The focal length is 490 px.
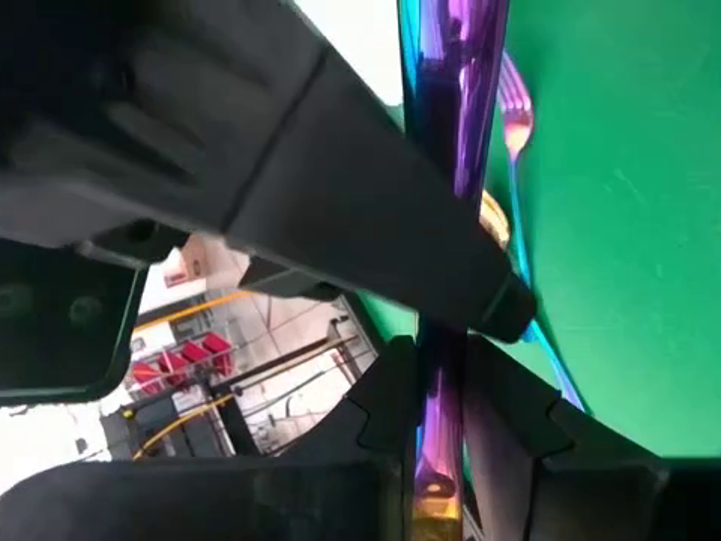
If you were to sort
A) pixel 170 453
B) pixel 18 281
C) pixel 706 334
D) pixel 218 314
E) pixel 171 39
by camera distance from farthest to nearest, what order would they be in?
pixel 218 314, pixel 170 453, pixel 706 334, pixel 18 281, pixel 171 39

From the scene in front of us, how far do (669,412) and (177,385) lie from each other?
9.125 ft

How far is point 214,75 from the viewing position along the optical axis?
66 millimetres

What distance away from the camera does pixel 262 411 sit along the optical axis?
3.369 meters

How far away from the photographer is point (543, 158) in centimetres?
28.4

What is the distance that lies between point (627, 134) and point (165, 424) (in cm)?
277.3

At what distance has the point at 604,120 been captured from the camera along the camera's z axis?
0.240 m

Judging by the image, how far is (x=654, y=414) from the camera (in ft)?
0.891

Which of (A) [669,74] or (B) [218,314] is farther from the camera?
(B) [218,314]

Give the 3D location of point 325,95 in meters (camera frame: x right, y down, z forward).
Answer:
(-0.005, -0.025, 0.069)

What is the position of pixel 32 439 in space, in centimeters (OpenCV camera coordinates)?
(-237.6, 123.0, 370.3)

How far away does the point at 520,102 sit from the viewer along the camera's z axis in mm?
280

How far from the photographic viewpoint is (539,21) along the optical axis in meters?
0.255

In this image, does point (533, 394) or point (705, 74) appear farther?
point (705, 74)

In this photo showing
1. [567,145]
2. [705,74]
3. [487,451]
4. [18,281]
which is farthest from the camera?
[567,145]

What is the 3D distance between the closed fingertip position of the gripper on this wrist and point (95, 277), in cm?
9.0

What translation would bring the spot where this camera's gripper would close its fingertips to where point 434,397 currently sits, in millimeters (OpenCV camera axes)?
(-5, 5, -12)

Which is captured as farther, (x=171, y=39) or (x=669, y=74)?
(x=669, y=74)

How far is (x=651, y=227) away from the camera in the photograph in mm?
236

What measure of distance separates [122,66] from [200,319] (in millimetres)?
4840

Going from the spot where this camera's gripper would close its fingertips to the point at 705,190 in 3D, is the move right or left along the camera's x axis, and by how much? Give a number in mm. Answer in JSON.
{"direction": "right", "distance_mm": 136}

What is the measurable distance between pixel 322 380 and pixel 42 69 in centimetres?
357.6

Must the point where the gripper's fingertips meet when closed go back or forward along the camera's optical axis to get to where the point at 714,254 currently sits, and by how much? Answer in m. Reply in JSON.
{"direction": "forward", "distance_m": 0.104}

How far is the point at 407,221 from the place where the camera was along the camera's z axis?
0.229 ft

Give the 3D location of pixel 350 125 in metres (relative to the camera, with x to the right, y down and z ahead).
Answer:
(-0.001, -0.021, 0.070)
